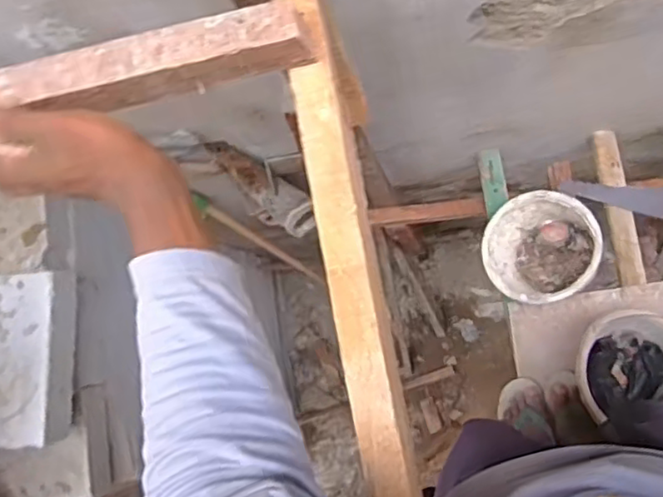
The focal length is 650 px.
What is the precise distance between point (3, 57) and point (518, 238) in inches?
39.56

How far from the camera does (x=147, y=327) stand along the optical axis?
476mm

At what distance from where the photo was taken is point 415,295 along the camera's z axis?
245.8cm

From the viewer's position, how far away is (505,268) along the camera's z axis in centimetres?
138.9

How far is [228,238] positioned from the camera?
1749 millimetres

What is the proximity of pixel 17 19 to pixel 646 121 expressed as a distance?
4.128ft

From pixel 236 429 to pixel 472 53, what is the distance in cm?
75.9

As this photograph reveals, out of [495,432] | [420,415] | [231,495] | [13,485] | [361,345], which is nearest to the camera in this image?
[231,495]

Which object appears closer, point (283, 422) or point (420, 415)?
point (283, 422)

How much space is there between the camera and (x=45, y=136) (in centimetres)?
49.6

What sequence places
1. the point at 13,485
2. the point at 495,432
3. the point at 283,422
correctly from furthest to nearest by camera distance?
the point at 13,485, the point at 495,432, the point at 283,422

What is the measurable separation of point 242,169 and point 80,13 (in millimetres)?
590

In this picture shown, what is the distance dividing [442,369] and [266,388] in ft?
7.14

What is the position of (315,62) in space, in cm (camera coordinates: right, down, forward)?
(-0.9, -15.8, 55.9)

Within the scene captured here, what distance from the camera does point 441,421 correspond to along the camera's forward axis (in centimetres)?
254.8

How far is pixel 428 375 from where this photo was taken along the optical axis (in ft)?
8.32

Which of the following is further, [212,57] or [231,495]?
[212,57]

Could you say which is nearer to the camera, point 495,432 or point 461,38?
point 495,432

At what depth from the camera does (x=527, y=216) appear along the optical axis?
1370mm

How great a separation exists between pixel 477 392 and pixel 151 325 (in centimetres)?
225.7

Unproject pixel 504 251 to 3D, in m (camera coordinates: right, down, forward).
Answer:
(0.391, 0.007, 1.406)

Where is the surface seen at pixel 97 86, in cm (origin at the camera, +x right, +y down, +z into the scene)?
(-17.6, -12.9, 54.9)

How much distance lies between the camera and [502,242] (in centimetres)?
140.9
